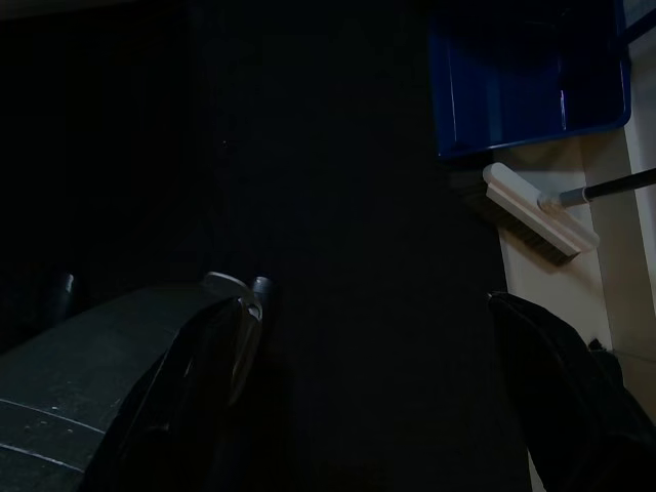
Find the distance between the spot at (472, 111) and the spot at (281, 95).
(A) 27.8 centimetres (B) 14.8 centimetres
(A)
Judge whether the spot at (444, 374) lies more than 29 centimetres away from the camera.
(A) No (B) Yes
(B)
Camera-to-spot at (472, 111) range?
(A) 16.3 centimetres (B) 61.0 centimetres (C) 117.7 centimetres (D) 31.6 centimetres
(B)
